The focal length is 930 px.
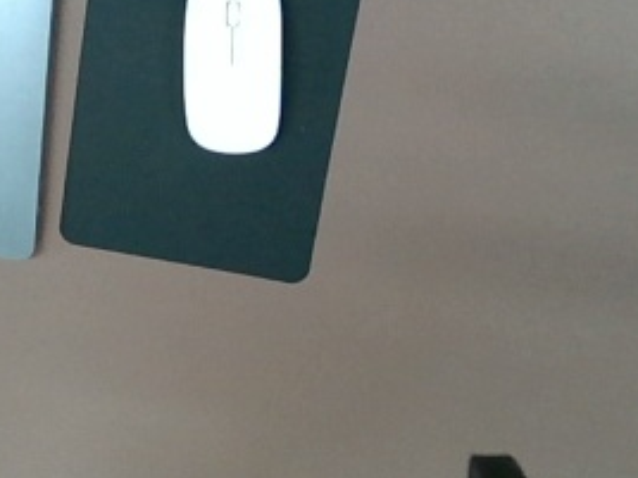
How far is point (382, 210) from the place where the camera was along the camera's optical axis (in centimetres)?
59.2

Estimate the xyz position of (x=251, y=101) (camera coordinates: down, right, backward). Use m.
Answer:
(-0.083, -0.041, -0.549)

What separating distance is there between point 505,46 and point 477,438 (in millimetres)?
263

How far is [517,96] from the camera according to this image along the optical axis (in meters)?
0.572

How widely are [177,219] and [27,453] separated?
7.93 inches

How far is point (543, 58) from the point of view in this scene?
1.853 ft

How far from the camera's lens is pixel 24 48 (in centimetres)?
54.5

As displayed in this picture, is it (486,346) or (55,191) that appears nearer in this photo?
(55,191)

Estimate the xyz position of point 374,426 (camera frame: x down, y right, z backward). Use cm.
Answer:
(12.5, 3.6, -63.9)

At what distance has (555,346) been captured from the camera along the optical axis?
623mm

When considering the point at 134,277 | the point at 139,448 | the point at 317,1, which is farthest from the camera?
the point at 139,448

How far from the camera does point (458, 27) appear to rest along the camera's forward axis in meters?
0.558

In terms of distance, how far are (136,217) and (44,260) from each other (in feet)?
0.227

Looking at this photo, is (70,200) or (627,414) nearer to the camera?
(70,200)

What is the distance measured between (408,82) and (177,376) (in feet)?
0.814

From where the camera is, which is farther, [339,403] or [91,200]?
[339,403]

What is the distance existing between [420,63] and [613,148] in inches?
5.20

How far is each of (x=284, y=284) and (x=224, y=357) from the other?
66 millimetres

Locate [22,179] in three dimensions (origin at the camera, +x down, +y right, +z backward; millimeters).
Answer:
(-38, -188, -572)

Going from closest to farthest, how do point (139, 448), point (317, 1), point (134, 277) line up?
point (317, 1), point (134, 277), point (139, 448)

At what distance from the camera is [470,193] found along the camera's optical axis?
1.936 ft

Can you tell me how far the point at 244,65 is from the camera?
540mm

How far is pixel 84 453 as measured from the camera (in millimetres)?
641
